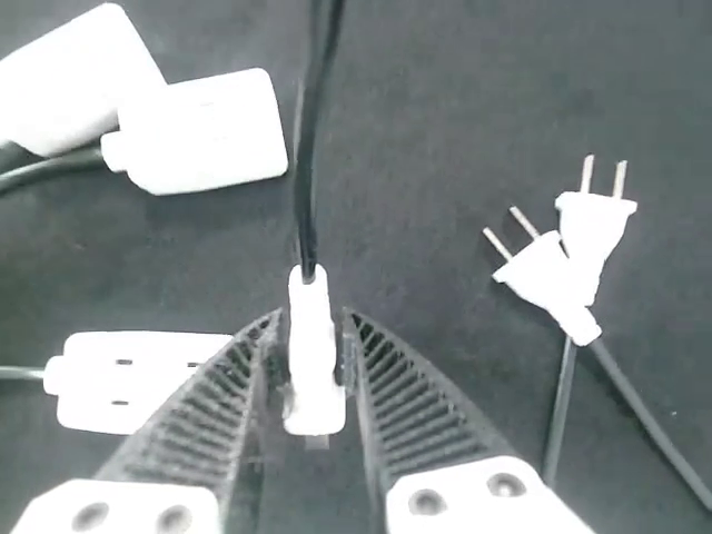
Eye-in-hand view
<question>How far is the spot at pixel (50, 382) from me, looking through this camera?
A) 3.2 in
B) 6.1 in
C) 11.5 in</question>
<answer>B) 6.1 in</answer>
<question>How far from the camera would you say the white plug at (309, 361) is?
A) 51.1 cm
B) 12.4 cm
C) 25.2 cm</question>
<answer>B) 12.4 cm</answer>
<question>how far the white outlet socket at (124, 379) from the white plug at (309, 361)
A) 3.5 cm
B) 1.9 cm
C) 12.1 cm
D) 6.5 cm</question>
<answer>D) 6.5 cm</answer>
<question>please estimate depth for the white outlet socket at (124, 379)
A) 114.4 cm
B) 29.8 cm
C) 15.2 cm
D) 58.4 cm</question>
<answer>C) 15.2 cm</answer>
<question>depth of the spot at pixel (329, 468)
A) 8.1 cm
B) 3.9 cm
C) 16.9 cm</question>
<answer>C) 16.9 cm</answer>
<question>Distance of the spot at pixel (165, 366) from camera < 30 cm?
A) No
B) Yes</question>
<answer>B) Yes</answer>
